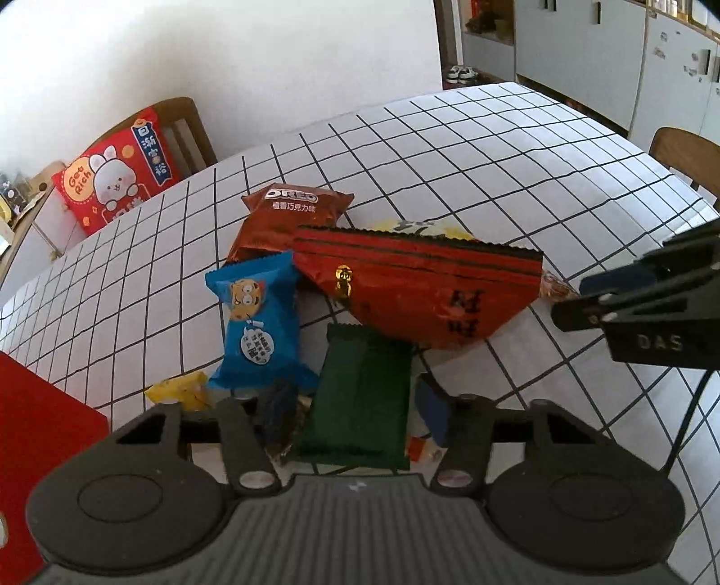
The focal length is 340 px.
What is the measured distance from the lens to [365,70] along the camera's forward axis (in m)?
0.887

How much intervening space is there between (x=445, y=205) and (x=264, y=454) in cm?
23.6

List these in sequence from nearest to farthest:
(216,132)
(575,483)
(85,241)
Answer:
1. (575,483)
2. (85,241)
3. (216,132)

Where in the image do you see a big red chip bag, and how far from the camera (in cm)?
(419, 293), 13.5 cm

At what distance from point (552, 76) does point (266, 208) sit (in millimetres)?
2314

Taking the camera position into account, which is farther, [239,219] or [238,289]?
[239,219]

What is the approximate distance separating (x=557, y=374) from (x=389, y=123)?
1.056ft

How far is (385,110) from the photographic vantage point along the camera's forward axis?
380 mm

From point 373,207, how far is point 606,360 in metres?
0.208

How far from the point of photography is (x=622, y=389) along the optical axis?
14.6 centimetres

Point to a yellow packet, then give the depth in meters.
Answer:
(178, 392), 0.157 meters

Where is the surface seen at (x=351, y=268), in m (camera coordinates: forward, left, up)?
(0.144, 0.002, 0.014)

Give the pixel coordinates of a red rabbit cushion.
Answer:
(115, 176)

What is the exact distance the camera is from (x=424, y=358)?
18.6cm

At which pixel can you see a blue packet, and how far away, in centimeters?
(257, 324), 17.4 centimeters

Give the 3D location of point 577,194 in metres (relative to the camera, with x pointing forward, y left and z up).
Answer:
(0.241, -0.195, 0.094)

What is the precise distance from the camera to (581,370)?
160mm

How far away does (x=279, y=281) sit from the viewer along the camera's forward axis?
0.182 metres

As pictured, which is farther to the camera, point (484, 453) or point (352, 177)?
point (352, 177)

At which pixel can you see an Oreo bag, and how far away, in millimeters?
(288, 216), 211 millimeters

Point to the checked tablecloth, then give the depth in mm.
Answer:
[473,149], 299 mm

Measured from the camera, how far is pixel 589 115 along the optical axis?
151.5 cm

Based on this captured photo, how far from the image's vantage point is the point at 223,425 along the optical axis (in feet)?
0.267
